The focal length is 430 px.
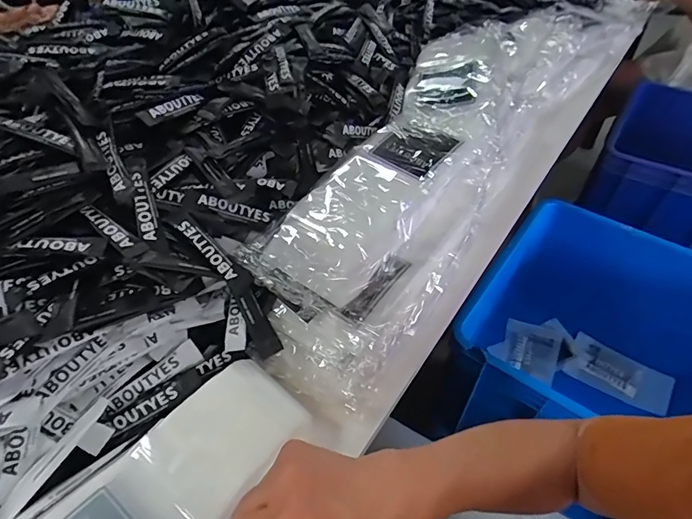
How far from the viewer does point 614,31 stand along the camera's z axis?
3.598ft

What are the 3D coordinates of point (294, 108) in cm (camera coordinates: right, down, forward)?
(-6.9, -20.2, 57.8)

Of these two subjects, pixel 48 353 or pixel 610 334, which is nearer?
pixel 48 353

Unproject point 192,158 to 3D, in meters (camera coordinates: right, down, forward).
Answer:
(-0.182, -0.119, 0.511)

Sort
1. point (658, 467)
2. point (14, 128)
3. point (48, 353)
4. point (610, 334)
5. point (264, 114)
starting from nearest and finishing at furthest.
point (658, 467) → point (48, 353) → point (14, 128) → point (264, 114) → point (610, 334)

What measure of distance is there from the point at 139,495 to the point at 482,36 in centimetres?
80.3

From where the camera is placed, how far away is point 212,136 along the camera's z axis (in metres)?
0.553

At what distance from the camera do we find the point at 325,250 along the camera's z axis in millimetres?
452

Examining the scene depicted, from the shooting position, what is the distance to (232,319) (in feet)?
1.557

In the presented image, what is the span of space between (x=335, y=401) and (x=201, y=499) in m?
0.156

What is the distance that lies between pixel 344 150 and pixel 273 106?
0.359ft

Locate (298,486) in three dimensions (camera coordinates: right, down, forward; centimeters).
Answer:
(-2.7, 13.1, 24.8)

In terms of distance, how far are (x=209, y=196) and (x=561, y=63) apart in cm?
81.4

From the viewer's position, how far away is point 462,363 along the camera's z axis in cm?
64.9

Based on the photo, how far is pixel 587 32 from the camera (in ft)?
3.339

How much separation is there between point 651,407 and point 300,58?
96.4 cm

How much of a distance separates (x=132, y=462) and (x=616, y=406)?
36.58 inches

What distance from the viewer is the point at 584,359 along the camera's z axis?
3.146ft

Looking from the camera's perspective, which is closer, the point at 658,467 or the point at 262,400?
the point at 658,467

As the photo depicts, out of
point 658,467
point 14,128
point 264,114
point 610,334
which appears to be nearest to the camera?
point 658,467

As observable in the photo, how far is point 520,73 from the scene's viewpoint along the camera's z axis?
0.823 m

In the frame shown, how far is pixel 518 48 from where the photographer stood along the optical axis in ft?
2.722
